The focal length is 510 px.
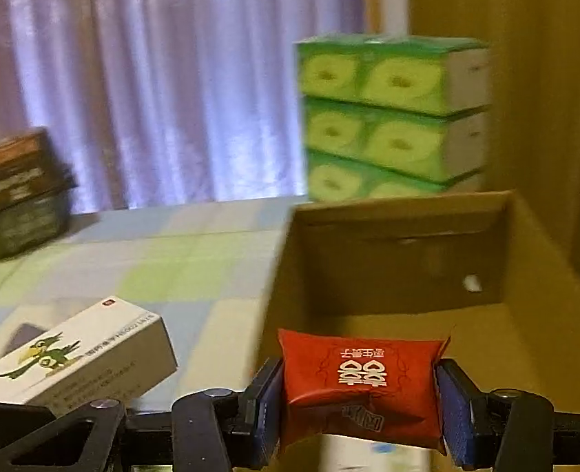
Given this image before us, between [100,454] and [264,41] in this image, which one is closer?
[100,454]

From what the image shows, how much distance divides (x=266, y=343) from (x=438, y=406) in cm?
21.6

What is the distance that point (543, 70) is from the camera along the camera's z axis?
2.338ft

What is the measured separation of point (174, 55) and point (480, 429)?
65.10 inches

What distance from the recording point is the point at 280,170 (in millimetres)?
1724

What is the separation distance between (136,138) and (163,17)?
41.0 cm

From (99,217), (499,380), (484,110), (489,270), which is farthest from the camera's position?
(99,217)

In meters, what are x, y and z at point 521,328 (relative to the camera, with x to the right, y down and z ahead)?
(0.218, 0.088, 0.450)

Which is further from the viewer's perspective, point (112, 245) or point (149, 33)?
point (149, 33)

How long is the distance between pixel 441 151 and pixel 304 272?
223mm

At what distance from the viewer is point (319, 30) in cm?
149.0

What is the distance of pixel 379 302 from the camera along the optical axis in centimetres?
52.0

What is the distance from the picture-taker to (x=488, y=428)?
9.1cm

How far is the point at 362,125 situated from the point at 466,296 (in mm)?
275

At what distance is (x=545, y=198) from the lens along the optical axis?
808 millimetres

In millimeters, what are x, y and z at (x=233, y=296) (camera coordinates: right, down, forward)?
(-67, 70, 601)

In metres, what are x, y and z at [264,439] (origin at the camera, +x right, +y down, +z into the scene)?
(-0.006, 0.042, 0.101)

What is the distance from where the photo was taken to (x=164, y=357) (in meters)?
0.203

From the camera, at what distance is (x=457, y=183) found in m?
0.608

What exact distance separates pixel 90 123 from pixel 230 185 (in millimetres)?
535

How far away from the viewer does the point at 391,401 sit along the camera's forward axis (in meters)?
0.123

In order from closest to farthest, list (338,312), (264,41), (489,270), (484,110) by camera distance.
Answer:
(489,270), (338,312), (484,110), (264,41)

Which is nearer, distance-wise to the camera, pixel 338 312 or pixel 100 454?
pixel 100 454
